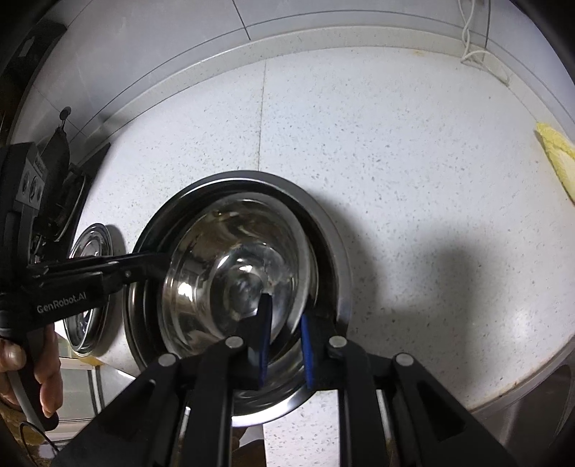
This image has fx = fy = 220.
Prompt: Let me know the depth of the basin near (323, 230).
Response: 119 mm

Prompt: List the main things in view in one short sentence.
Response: In view are nested bowls, a shiny metal dish, a white speckled countertop, a yellow cloth, a white cord, part of a hand and a black gripper.

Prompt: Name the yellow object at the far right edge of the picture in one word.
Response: Cloth

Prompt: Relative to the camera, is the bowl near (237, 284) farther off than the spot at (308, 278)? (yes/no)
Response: yes

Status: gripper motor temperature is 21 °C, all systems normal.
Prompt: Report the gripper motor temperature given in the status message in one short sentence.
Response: The gripper motor temperature is 21 °C.

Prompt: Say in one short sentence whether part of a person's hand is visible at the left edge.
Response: Yes, part of a hand is visible at the left edge.

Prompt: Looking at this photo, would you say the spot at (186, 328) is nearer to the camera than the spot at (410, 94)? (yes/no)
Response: yes

